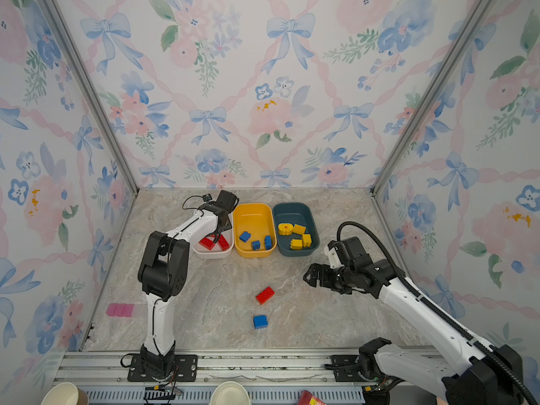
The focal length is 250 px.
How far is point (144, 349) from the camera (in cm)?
65.0
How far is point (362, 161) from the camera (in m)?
1.147
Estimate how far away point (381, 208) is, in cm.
122.6
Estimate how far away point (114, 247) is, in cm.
108.1
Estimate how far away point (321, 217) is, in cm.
113.1
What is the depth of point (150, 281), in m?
0.553
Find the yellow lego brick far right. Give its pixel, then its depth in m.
(306, 238), 1.020 m
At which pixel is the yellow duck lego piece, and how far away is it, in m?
(284, 228), 1.045 m
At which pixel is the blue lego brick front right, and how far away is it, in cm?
(246, 235), 104.8 cm
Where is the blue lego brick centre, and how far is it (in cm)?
(261, 321), 84.3 cm
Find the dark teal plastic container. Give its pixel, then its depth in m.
(301, 214), 1.109 m
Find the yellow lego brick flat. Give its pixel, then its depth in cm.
(300, 229), 105.9 cm
